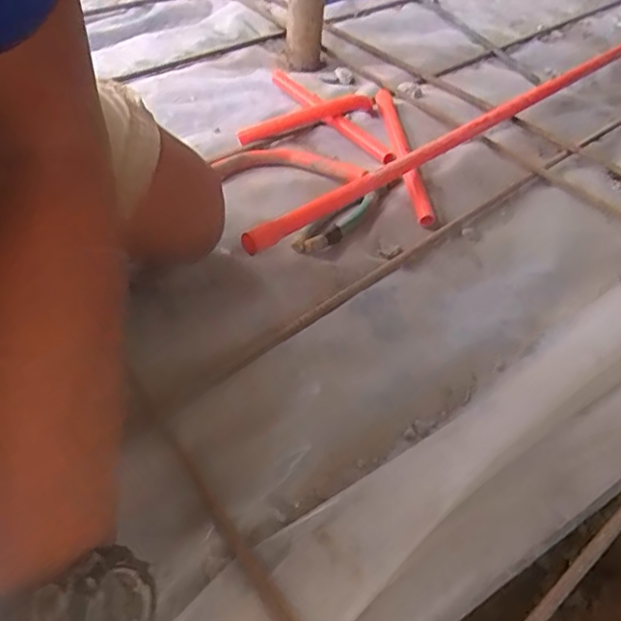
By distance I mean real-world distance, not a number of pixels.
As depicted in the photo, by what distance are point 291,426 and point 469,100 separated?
661 mm

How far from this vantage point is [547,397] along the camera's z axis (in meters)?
0.546

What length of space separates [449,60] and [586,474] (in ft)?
2.874

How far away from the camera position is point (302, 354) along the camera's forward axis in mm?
567

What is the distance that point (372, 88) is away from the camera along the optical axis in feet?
3.123

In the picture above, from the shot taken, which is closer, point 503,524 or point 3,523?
point 3,523

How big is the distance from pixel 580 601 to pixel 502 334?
250 millimetres

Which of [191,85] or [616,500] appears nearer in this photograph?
[616,500]

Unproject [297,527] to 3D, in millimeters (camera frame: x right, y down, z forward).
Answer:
(-9, 157, 427)

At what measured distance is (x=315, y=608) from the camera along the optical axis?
0.396 metres

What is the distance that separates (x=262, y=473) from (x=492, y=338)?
0.920 ft

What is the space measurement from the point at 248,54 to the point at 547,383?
0.819m

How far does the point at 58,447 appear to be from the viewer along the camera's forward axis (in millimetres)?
268

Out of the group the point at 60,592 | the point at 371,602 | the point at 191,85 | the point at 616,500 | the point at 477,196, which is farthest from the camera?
the point at 191,85

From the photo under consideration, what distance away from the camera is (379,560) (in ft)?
1.332

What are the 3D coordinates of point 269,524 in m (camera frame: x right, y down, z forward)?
(-0.031, 0.159, 0.441)

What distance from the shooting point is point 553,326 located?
0.618 meters

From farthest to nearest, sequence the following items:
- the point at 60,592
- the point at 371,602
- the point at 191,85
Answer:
1. the point at 191,85
2. the point at 371,602
3. the point at 60,592

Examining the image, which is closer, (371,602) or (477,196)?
(371,602)

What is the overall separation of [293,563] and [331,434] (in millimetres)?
119

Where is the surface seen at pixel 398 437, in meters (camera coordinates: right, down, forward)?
(0.076, 0.109, 0.509)

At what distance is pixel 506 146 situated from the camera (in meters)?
0.871

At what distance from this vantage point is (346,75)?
100.4 cm
